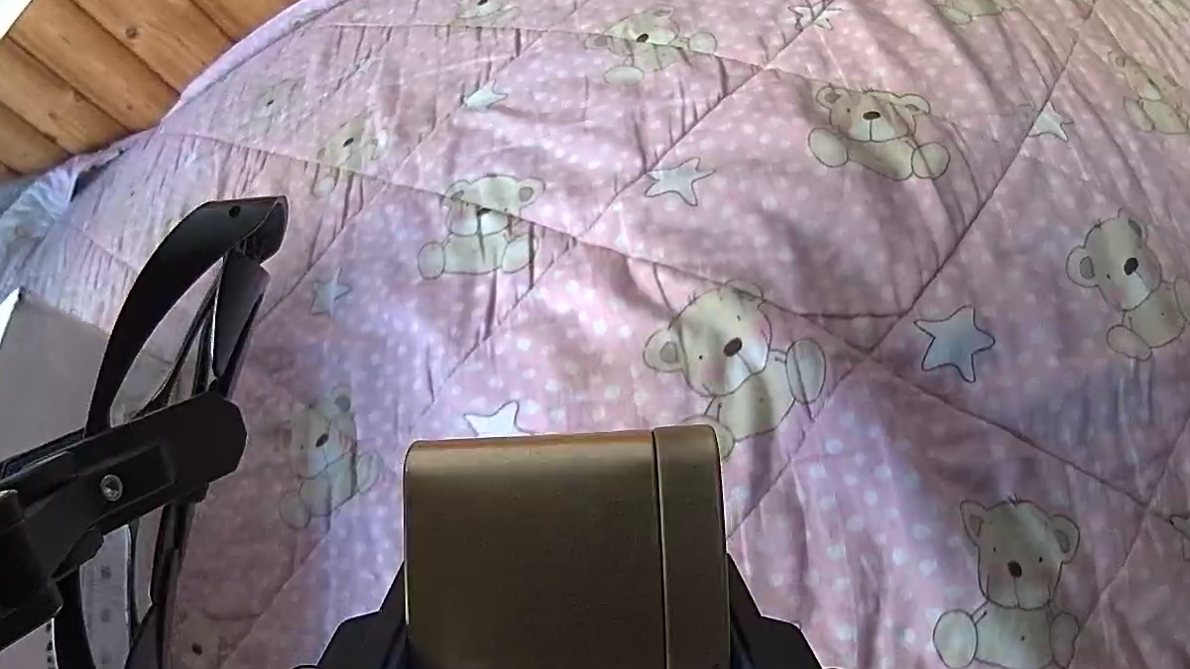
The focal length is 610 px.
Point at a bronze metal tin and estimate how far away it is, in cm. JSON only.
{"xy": [563, 573], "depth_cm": 9.1}
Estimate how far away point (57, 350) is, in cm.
23.1
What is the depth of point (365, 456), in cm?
24.8
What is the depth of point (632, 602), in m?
0.09
